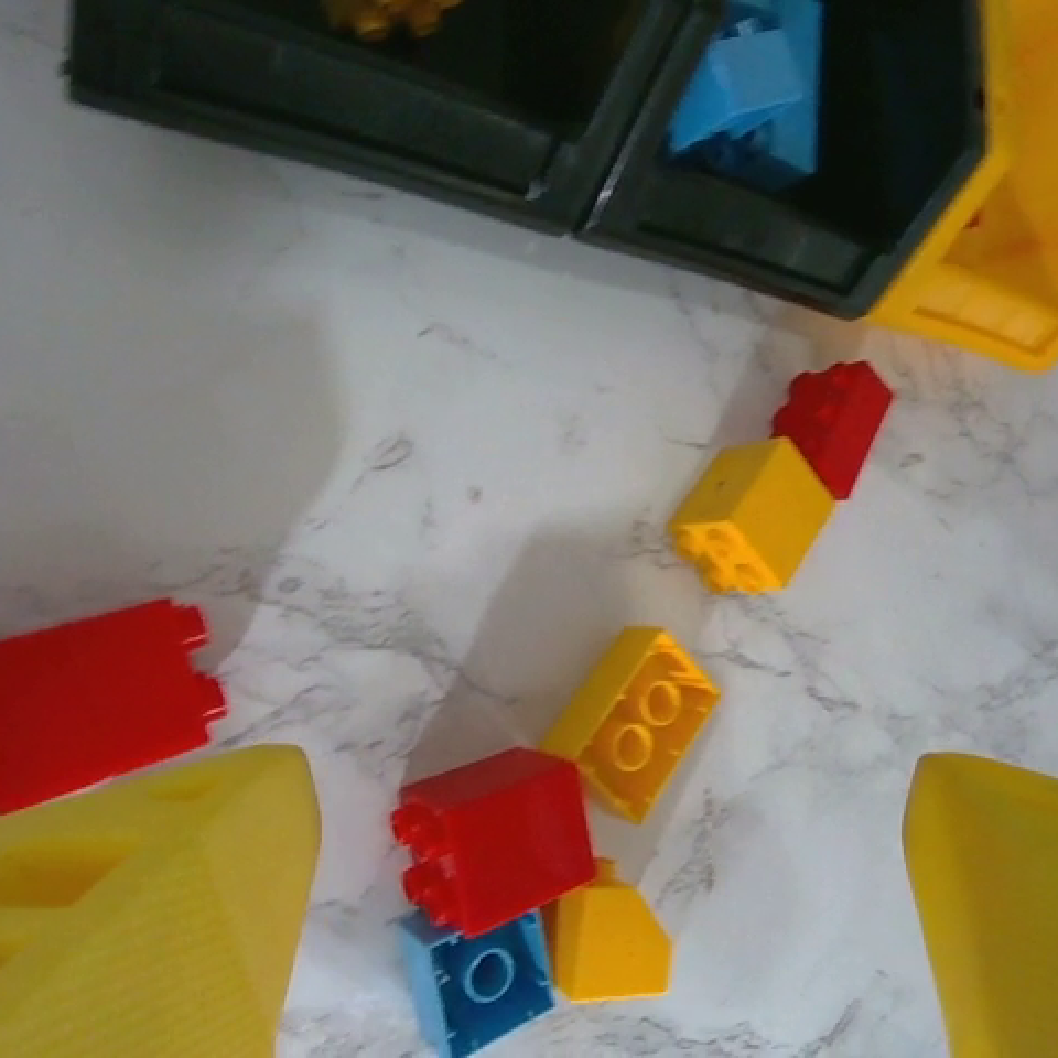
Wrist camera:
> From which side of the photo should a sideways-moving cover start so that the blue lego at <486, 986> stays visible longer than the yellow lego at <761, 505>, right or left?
right
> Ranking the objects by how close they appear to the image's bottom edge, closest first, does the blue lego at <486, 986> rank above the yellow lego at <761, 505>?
yes
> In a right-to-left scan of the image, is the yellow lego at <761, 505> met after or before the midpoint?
before
